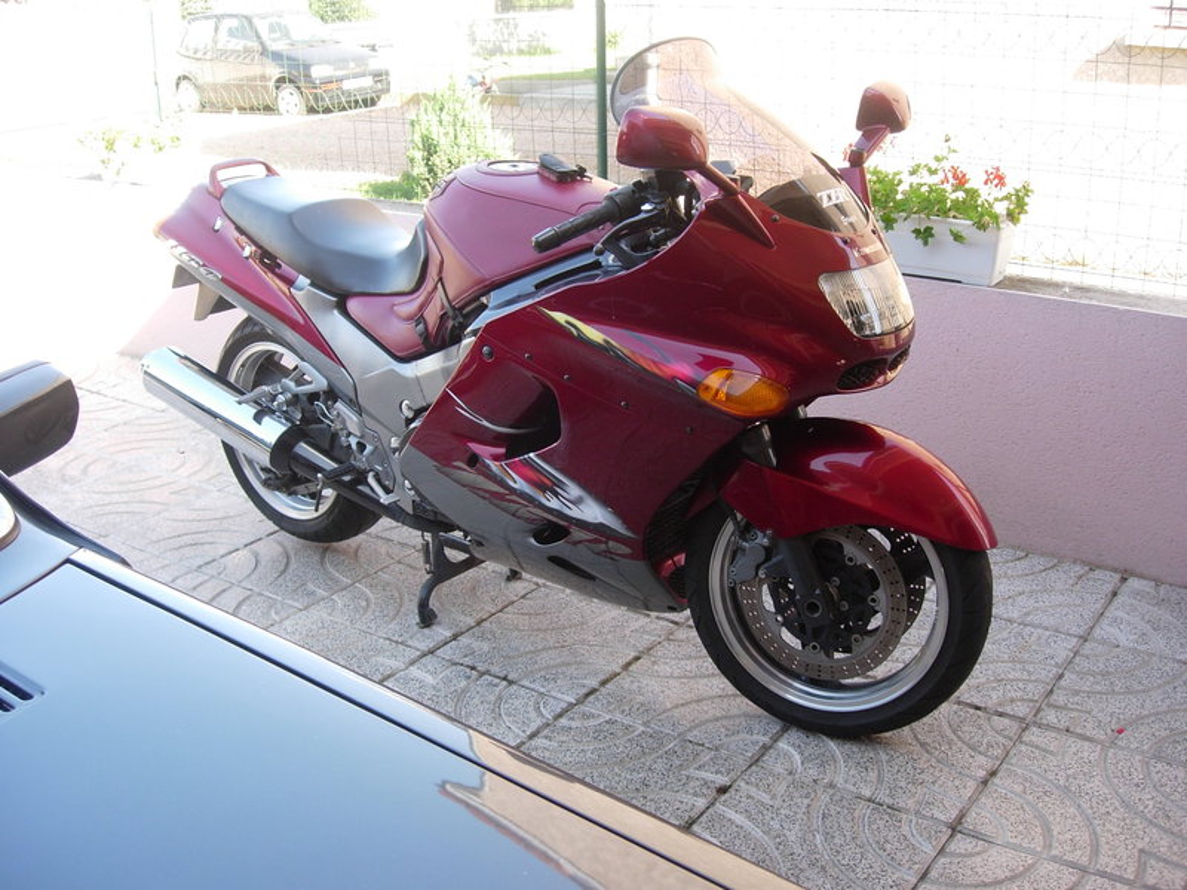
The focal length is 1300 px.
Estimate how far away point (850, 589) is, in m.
2.412
